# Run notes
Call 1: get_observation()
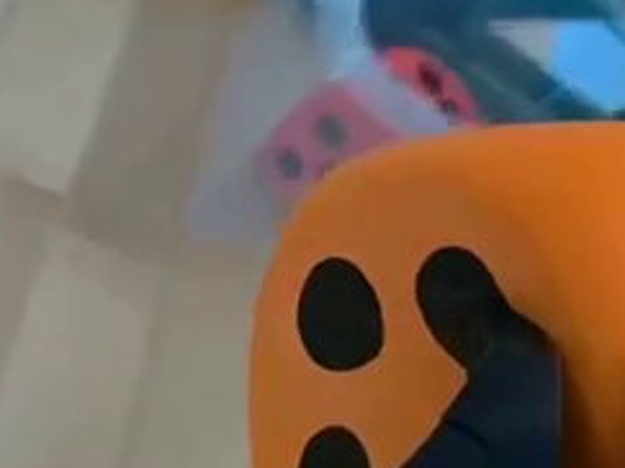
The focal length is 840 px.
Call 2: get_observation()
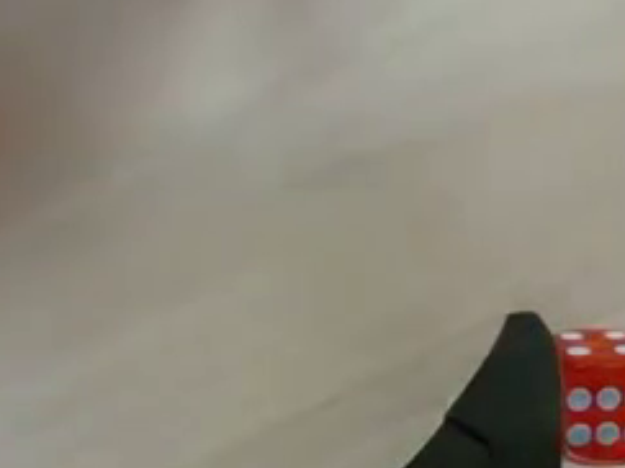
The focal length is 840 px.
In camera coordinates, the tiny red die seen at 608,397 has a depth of 8.7 centimeters.
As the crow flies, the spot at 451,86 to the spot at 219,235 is 4.6 centimeters.
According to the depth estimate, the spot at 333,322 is 14.6 centimeters from the camera.
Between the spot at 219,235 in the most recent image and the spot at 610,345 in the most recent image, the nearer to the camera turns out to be the spot at 610,345 in the most recent image.
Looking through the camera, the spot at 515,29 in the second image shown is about 14.0 centimeters away.
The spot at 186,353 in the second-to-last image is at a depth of 37.9 centimeters.
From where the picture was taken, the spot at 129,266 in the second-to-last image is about 38.2 centimeters away.
